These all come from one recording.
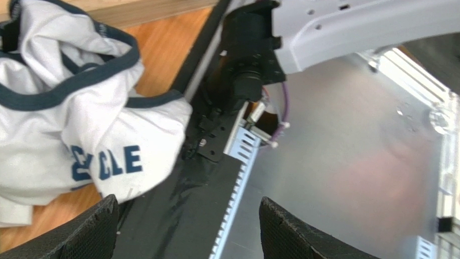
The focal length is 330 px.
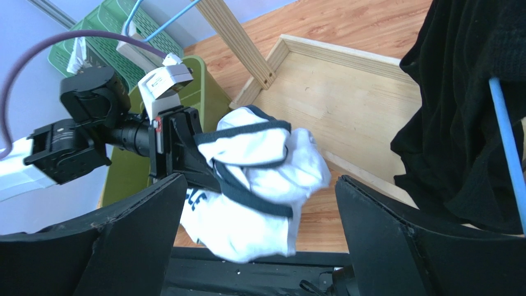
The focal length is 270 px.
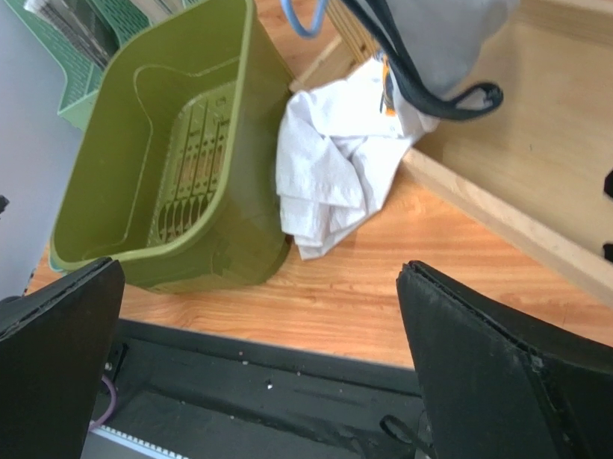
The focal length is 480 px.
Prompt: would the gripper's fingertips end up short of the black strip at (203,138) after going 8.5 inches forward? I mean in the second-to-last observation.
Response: No.

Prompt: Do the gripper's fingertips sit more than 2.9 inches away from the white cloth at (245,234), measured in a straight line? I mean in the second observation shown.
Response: Yes.

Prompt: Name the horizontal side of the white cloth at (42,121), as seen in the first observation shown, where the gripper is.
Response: Right.

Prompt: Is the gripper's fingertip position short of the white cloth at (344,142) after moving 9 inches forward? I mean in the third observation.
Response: Yes.

